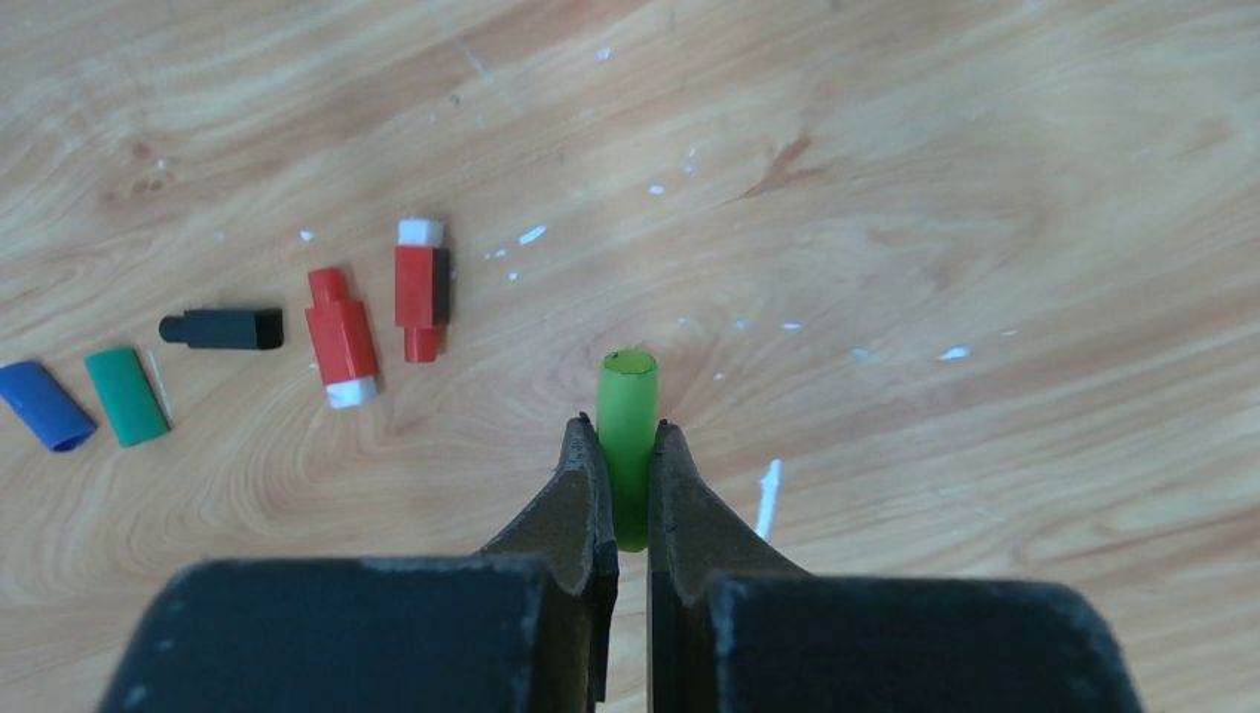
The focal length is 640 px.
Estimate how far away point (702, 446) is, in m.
0.191
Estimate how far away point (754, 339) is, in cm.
18.5
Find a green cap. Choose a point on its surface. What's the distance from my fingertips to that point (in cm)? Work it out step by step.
Where the fingertips would meet: pixel (635, 438), depth: about 14.9 cm
Green cap: pixel (116, 372), depth: about 19.8 cm
Forward = object depth - fingertip depth = 19.8 - 14.9 = 4.9 cm
Right of the fingertips: about -16.2 cm
Down from the fingertips: about -1.4 cm
Total distance = sqrt(forward^2 + right^2 + down^2) = sqrt(4.9^2 + (-16.2)^2 + (-1.4)^2) = 17.0 cm
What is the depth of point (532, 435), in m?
0.195
